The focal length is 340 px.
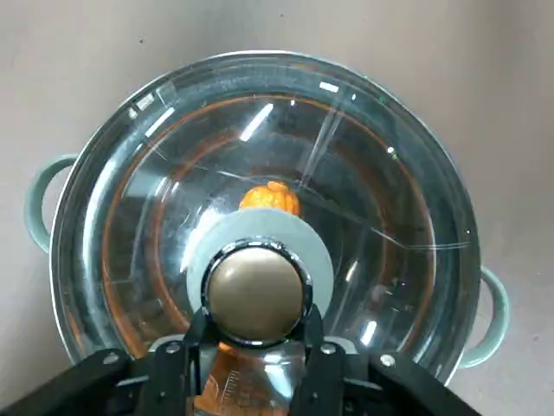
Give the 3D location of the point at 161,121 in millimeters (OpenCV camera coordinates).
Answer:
(-67, -52, 192)

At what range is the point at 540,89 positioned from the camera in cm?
32.0

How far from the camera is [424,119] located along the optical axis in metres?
0.322

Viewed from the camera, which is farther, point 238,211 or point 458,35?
point 458,35

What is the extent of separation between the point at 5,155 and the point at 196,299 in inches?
12.18

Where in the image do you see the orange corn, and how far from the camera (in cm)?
[269,197], 22.7 cm

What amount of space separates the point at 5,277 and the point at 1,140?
13.4cm

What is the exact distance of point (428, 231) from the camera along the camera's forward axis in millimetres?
190

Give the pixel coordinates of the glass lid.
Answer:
(373, 173)

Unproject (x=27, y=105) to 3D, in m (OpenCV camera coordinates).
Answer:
(-0.246, -0.105, 0.326)

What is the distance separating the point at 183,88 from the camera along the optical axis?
0.184 metres

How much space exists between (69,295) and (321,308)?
0.456 feet

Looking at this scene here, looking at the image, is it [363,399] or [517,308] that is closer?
[363,399]

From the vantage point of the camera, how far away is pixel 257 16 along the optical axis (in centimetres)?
32.3

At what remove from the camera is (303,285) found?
0.436ft

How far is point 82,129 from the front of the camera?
1.069 feet

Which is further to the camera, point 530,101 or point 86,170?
point 530,101

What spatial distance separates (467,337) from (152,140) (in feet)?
0.672

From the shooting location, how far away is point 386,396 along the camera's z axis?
0.311ft
